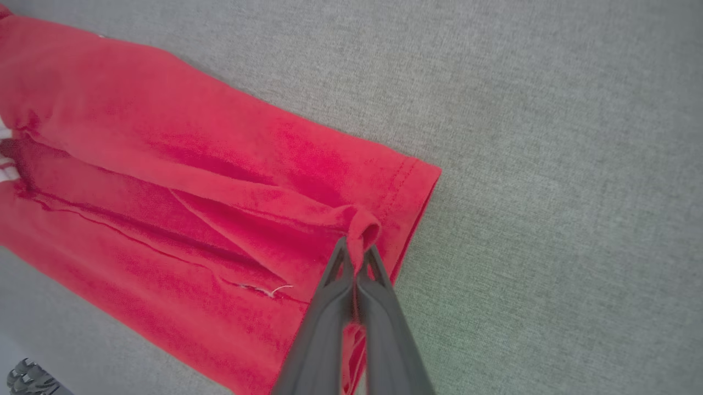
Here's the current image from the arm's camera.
Input: how far is the spot at pixel (241, 174) from the red cloth at (165, 165) in real life
Output: ~0.046m.
Input: how far is the spot at pixel (63, 221) from the spot at pixel (174, 187) in real life
Output: ~0.092m.
Input: how far is the spot at pixel (282, 20) from the spot at pixel (202, 56) in real life
Output: ~0.057m.
Input: how far is the spot at pixel (400, 230) from the spot at pixel (71, 26) in real life
Output: ~0.276m.
Input: Camera-to-red cloth at (165, 165) range?
Output: ~0.150m.
Input: What is the distance between the camera and the spot at pixel (71, 26)?
Output: ~0.187m.
Input: The spot at pixel (400, 230) and the spot at pixel (282, 20): which one is nearer to the camera?
Output: The spot at pixel (400, 230).
Input: depth from camera for the spot at pixel (63, 221)
Output: ~0.166m.
